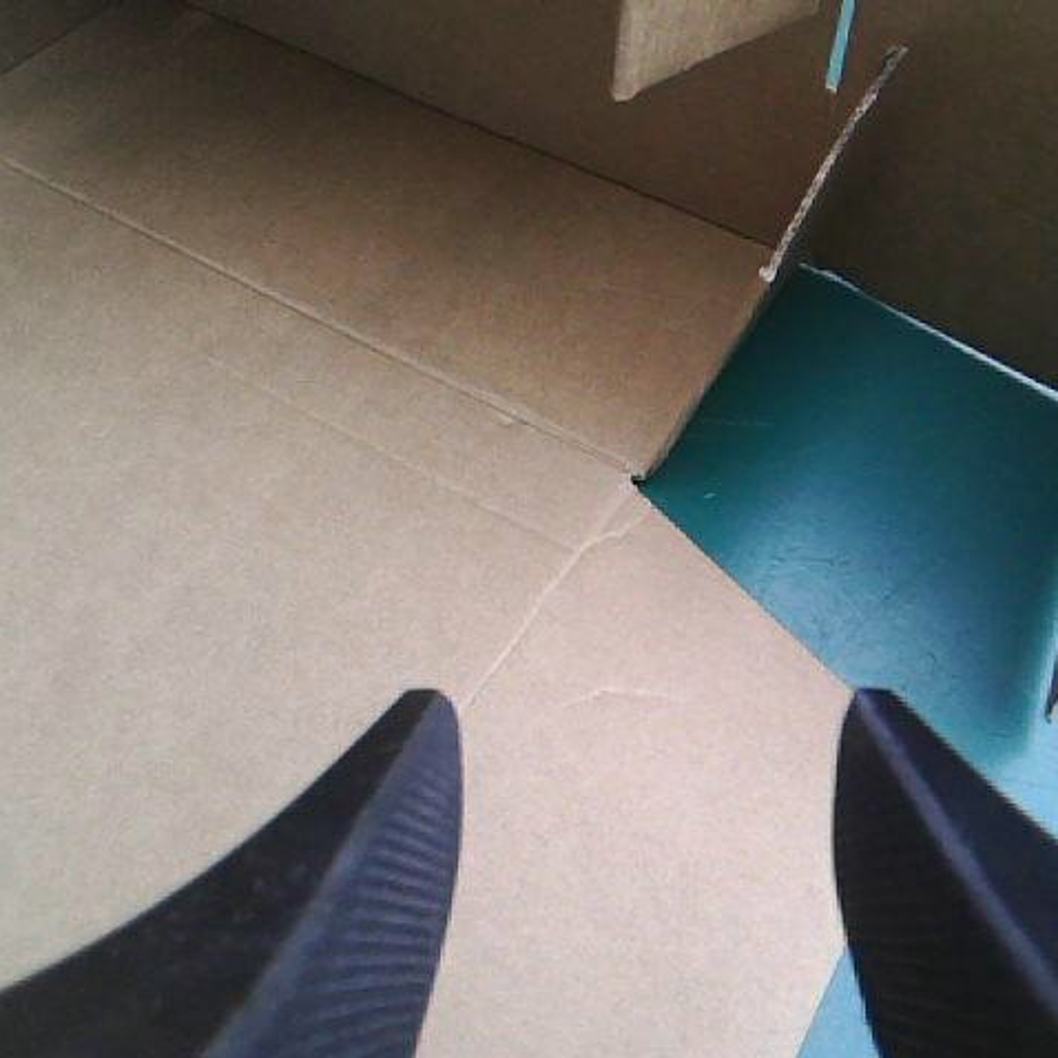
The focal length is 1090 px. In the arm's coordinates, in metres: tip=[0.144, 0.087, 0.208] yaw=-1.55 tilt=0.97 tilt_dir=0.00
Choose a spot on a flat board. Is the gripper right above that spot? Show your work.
Flat board: at (257, 441)
Going straight down, the gripper lands at: (607, 987)
Error right in the picture ~ -0.099 m
Error up in the picture ~ 0.134 m
Picture right, in the arm's axes = (cos(yaw), sin(yaw)) = (cos(-1.55), sin(-1.55)) = (0.021, -1.000)
Picture up, in the arm's axes = (-sin(yaw), cos(yaw)) = (1.000, 0.021)
Move = error right * picture right + error up * picture up = -0.099 * (0.021, -1.000) + 0.134 * (1.000, 0.021) = (0.132, 0.102) m
Goal = tip + move = (0.144, 0.087) + (0.132, 0.102) = (0.276, 0.189) m
Distance to move = sqrt(0.132**2 + 0.102**2) = 0.167 m
Lined up (within 0.02 m)? 0.167 >= 0.02, so no
